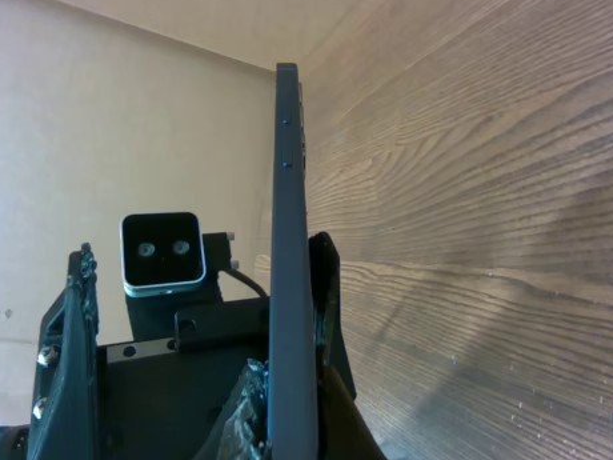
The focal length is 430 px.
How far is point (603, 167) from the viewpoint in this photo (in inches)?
9.76

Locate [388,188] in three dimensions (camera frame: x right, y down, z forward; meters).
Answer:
(0.088, -0.044, 0.462)

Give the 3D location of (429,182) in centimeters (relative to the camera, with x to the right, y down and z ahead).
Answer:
(11.3, -4.4, 39.7)

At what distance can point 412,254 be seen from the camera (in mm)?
405

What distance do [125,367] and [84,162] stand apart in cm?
76.3

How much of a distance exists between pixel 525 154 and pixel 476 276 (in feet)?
0.312

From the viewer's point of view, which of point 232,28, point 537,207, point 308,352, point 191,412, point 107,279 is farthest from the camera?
point 107,279

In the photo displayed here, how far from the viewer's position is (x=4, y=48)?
800mm

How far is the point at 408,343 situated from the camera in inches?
15.28

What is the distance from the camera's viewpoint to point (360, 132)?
54.7 centimetres

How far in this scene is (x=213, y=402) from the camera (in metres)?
0.181

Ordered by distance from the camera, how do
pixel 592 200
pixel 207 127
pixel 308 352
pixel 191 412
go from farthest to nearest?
1. pixel 207 127
2. pixel 592 200
3. pixel 191 412
4. pixel 308 352

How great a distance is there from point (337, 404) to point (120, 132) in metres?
0.902

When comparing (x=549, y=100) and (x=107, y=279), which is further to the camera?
(x=107, y=279)

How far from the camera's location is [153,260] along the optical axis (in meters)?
0.230

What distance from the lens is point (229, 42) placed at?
0.818 meters

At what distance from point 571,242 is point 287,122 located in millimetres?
212

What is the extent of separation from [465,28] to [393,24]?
0.483ft

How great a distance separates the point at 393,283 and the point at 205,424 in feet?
0.930

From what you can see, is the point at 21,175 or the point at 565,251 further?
the point at 21,175

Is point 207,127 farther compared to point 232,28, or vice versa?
point 207,127

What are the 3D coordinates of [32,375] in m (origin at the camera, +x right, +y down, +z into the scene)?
(-0.509, 0.270, 0.797)

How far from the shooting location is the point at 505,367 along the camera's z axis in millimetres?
287
